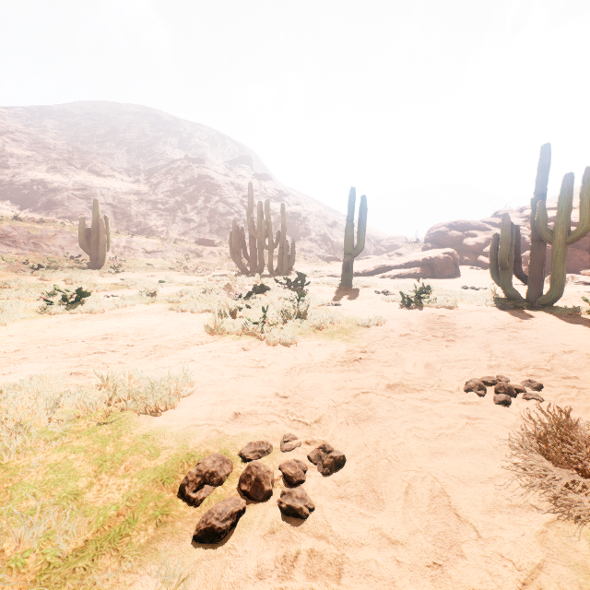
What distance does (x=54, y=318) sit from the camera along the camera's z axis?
18.6ft

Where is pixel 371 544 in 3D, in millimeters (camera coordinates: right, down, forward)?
(317, 1040, 1230)

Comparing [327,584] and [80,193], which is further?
[80,193]

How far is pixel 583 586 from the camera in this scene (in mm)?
1072

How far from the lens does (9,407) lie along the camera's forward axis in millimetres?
2295

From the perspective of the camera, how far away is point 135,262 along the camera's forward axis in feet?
78.3

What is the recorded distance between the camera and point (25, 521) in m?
1.24

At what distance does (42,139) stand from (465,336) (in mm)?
85732

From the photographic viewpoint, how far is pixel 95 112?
248 ft

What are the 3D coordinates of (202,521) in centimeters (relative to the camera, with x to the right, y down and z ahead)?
(-40, 97, 126)

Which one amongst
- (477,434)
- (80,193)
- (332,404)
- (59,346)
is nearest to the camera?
(477,434)

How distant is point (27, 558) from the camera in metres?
1.16

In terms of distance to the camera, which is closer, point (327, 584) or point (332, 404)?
point (327, 584)

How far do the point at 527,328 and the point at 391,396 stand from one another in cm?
411

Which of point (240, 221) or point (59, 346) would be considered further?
point (240, 221)

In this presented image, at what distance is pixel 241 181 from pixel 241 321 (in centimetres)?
6149

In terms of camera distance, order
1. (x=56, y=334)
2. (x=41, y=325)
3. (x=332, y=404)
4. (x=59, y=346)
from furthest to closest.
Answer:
1. (x=41, y=325)
2. (x=56, y=334)
3. (x=59, y=346)
4. (x=332, y=404)

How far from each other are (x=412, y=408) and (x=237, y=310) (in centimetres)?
388

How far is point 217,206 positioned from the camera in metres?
50.6

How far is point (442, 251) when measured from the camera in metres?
15.9

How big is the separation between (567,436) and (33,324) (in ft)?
22.4

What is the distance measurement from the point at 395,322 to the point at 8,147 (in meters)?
78.3

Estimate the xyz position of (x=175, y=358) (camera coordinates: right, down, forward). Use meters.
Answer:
(-1.41, 0.75, 3.49)
